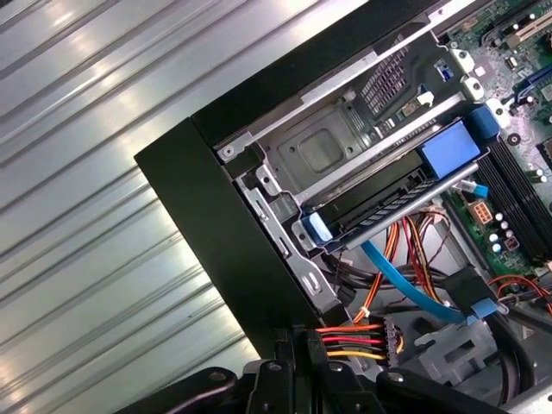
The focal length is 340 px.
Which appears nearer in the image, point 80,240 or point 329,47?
point 329,47

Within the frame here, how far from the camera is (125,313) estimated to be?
34.9 cm

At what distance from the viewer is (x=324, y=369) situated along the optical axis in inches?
4.16

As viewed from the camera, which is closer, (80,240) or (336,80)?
(336,80)

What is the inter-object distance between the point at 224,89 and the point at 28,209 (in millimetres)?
239

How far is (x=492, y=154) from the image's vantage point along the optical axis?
313mm

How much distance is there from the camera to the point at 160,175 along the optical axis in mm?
170

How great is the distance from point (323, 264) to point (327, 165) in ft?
0.346

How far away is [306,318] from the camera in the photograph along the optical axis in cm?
17.0

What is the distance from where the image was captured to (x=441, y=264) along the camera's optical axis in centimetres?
33.2

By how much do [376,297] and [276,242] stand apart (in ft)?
0.659

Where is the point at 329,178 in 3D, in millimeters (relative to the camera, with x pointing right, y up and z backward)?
(29, 18, -186)

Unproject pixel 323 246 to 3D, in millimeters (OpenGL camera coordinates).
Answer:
(26, -19, -187)

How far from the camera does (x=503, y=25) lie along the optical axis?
31.5 cm

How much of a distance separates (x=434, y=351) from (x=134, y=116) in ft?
1.167

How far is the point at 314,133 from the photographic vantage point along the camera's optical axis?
0.336 m

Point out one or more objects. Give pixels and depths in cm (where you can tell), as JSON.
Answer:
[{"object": "blue data cable", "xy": [405, 285]}, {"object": "disk", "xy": [388, 197], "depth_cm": 18.7}, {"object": "black connector", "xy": [388, 337], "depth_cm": 16.9}]

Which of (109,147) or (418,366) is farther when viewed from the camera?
(109,147)
